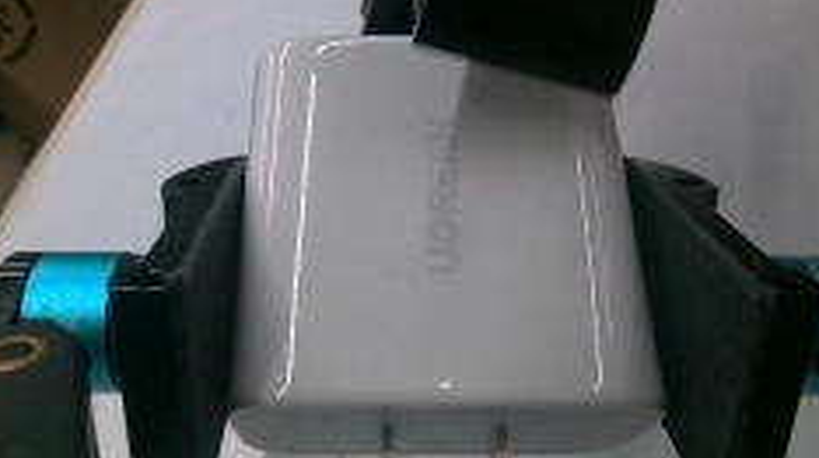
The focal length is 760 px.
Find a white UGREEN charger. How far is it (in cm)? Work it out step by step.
Location: (449, 326)
Edge pixels: (243, 246), (635, 246)
Size in pixels = 635 − 243 = 392 px
Real size ≈ 4.8 cm
Distance from the camera = focal length × real size ÷ size in pixels = 760 × 4.8 ÷ 392 = 9.3 cm
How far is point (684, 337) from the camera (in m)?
0.085
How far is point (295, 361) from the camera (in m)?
0.087
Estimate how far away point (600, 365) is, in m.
0.085
